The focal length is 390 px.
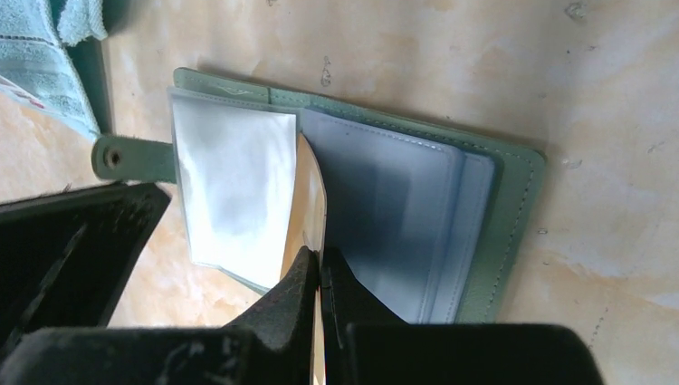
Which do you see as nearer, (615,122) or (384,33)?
(615,122)

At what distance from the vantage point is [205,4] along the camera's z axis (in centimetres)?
17.0

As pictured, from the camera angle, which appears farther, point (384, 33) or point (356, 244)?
point (356, 244)

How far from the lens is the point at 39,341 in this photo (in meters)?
0.032

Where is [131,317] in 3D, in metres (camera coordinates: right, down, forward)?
(-0.166, 0.100, 0.307)

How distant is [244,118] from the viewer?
16.5cm

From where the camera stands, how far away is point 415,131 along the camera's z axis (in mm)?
130

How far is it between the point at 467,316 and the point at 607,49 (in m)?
0.089

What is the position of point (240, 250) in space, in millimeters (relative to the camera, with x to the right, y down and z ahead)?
(-49, 29, 192)

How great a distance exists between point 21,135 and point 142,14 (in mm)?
236

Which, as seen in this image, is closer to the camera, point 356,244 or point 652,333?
point 652,333

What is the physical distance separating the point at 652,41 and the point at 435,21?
0.054m

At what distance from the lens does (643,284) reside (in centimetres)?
10.5

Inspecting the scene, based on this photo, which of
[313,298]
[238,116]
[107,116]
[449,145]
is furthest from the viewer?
[107,116]

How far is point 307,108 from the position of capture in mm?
150

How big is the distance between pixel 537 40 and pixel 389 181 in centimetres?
6.0

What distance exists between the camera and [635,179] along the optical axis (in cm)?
10.0

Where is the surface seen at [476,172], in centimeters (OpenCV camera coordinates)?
(4.1, -0.6, 11.9)

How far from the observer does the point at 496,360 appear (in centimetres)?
3.2

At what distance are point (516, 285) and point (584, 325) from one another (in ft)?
0.070

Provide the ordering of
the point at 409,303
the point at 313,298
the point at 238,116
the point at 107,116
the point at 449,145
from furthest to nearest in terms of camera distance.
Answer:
the point at 107,116 > the point at 238,116 > the point at 409,303 > the point at 449,145 > the point at 313,298

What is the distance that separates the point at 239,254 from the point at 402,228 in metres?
0.093

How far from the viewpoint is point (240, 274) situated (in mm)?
199
